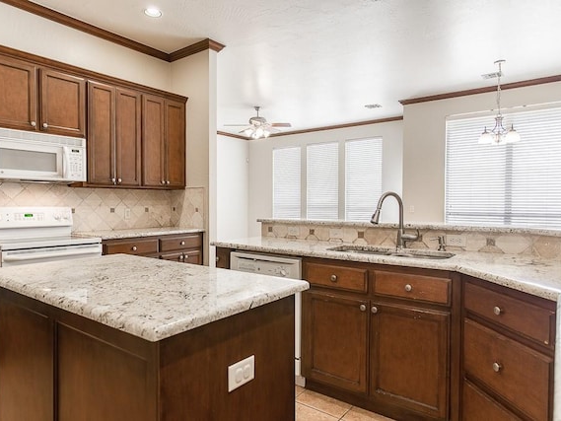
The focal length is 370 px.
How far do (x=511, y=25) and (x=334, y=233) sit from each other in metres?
2.55

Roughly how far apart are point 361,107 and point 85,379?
6.12 metres

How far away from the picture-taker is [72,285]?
1288mm

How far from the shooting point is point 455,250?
2468mm

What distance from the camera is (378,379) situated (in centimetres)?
221

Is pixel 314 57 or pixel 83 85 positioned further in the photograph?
pixel 314 57

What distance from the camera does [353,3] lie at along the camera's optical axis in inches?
122

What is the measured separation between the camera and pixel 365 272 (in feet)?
7.31

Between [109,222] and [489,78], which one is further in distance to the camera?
[489,78]

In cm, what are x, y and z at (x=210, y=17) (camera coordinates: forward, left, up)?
(329, 62, 171)

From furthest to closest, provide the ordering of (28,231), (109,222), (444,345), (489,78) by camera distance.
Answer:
(489,78) > (109,222) > (28,231) > (444,345)

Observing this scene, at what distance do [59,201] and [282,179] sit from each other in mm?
5504

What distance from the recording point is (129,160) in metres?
3.72

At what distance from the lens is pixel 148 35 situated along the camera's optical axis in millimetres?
3694

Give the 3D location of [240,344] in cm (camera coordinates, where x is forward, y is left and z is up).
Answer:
(115, 13, -42)

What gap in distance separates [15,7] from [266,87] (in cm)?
303

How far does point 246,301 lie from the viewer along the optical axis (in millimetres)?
1124

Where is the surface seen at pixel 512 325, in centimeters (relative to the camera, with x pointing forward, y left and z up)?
(161, -99, -49)

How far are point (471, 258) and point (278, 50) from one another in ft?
9.76

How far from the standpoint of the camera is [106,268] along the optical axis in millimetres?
1621

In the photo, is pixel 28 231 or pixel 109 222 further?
pixel 109 222

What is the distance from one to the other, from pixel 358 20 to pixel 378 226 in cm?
194

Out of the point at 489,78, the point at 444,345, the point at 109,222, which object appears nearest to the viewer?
the point at 444,345
